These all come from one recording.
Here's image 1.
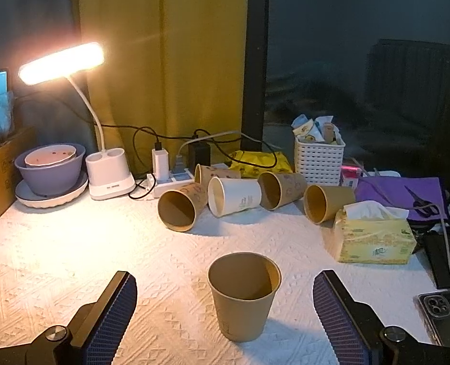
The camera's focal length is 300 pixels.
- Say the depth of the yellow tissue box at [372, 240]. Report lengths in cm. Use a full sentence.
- From the lens, the yellow tissue box at [372, 240] is about 37.8 cm away.
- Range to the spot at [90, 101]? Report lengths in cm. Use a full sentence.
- The scene depth at the spot at [90, 101] is 54.6 cm.
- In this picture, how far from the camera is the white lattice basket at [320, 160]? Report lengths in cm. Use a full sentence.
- The camera sees the white lattice basket at [320, 160] at a depth of 56.8 cm.
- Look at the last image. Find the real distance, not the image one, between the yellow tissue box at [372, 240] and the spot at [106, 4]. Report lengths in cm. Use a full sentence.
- As the crow flies, the yellow tissue box at [372, 240] to the spot at [106, 4] is 62.2 cm.
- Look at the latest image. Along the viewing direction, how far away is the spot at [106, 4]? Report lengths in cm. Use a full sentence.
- The image puts the spot at [106, 4] at a depth of 46.9 cm.
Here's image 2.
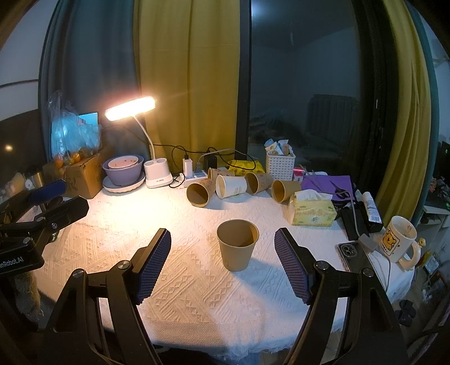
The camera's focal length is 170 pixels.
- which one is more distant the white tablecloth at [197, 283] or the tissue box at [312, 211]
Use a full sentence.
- Depth comparison of the white tablecloth at [197, 283] and the tissue box at [312, 211]: the farther is the tissue box.
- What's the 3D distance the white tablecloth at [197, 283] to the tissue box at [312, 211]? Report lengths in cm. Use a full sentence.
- distance from the white tablecloth at [197, 283] to the tissue box at [312, 211] is roughly 31.1 cm
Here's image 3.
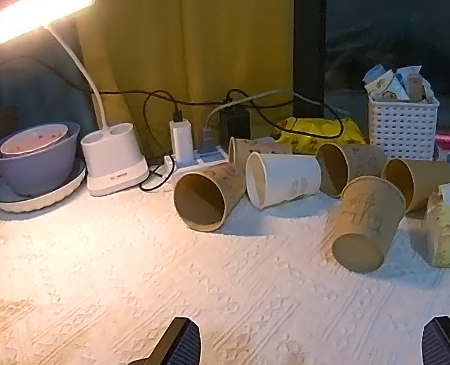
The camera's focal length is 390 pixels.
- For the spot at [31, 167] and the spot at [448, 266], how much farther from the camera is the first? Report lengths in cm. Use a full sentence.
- Taking the spot at [448, 266] as the reference, the spot at [31, 167] is farther away by 19.2 cm.
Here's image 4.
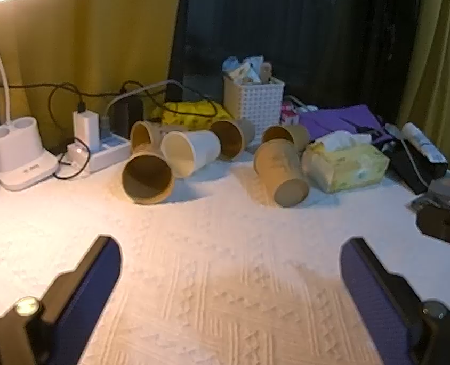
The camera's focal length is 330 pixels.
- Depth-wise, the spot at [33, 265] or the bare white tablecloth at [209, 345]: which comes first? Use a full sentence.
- Weighing the spot at [33, 265] against the bare white tablecloth at [209, 345] for camera distance, the nearer is the bare white tablecloth at [209, 345].
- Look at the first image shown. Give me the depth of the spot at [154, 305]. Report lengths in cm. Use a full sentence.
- The spot at [154, 305] appears at a camera distance of 33.3 cm.
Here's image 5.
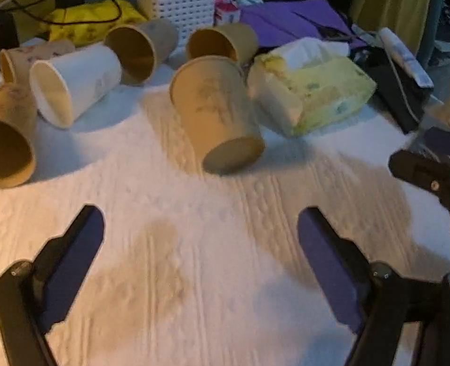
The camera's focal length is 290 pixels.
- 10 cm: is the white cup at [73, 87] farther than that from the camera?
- Yes
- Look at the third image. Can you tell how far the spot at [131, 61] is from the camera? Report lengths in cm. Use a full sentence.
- The camera sees the spot at [131, 61] at a depth of 57.1 cm.
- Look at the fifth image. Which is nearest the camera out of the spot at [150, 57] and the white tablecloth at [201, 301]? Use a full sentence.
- In the depth comparison of the spot at [150, 57] and the white tablecloth at [201, 301], the closer one is the white tablecloth at [201, 301].
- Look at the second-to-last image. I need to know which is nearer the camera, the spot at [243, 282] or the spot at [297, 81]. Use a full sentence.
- Of the two, the spot at [243, 282] and the spot at [297, 81], the one nearest the camera is the spot at [243, 282].
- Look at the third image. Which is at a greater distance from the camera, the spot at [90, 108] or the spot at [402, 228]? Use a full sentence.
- Between the spot at [402, 228] and the spot at [90, 108], the one that lies farther from the camera is the spot at [90, 108].
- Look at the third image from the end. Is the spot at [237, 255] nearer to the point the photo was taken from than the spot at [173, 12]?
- Yes
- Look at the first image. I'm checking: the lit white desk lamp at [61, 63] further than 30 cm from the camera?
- Yes
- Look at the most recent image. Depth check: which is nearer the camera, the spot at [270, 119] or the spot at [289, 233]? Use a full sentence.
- The nearer to the camera, of the spot at [270, 119] and the spot at [289, 233], is the spot at [289, 233].
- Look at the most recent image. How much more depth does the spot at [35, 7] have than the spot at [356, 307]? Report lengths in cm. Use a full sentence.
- Along the optical axis, the spot at [35, 7] is offset behind the spot at [356, 307] by 18.4 cm.
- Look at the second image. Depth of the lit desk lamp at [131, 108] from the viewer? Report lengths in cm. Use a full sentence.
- As far as I can tell, the lit desk lamp at [131, 108] is 39.4 cm from the camera.
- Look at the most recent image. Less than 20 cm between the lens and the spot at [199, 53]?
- No
